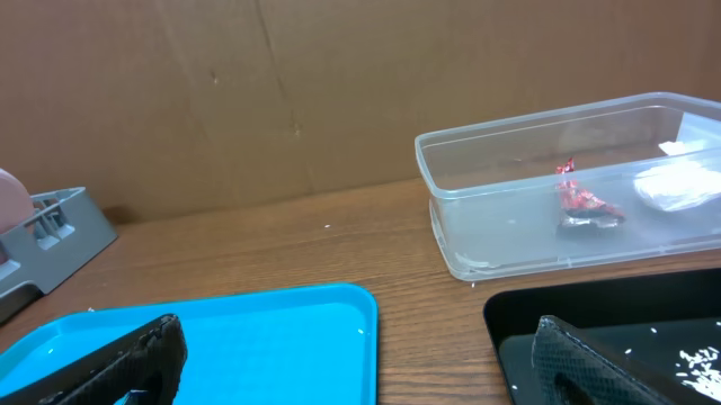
Can you tell how far point [58, 279] is from the camera? Reply in plain English. I'd say 556 millimeters.
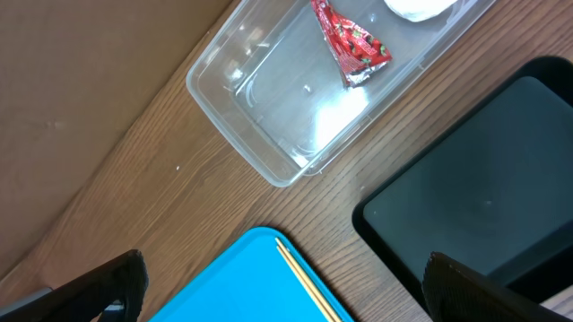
Can you tell how far point [527, 241] is from the camera? Reply in plain English. I'd say 337 millimeters.
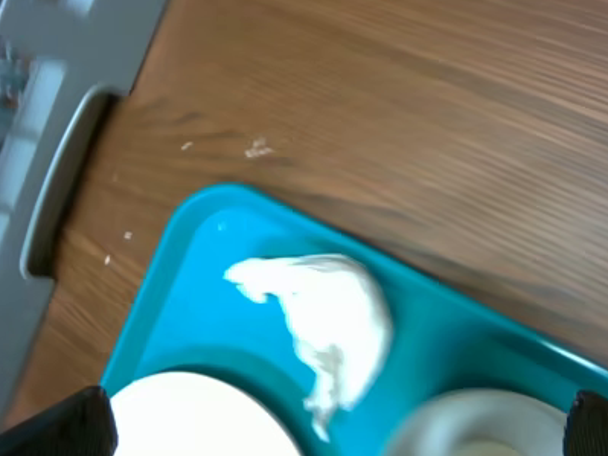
Can you tell how far point [352, 444] is from the camera? Reply in plain English. I'd say 303 millimeters.
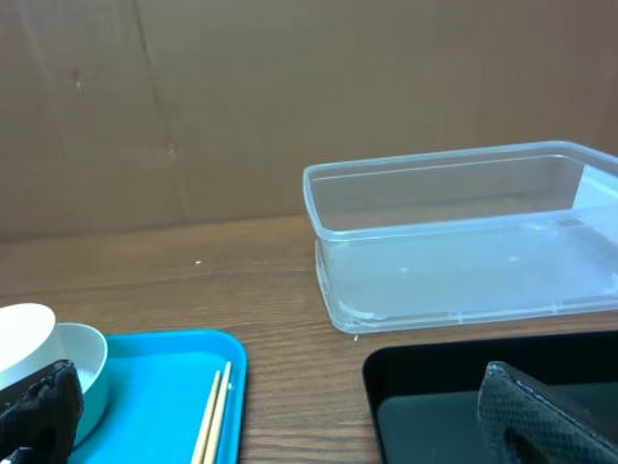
Can you tell how far point [10, 331] is from the camera? Reply in plain English. I'd say 276 millimeters.
